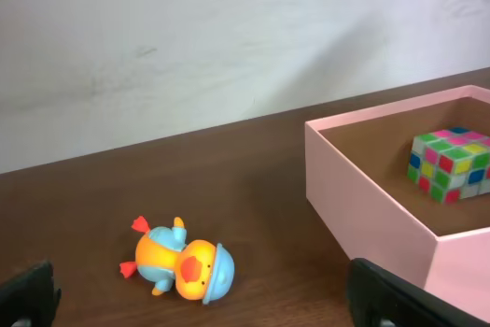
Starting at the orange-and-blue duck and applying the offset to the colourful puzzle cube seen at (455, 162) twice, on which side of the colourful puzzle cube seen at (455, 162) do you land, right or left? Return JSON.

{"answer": "right"}

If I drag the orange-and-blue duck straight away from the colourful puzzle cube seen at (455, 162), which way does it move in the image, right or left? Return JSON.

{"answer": "left"}

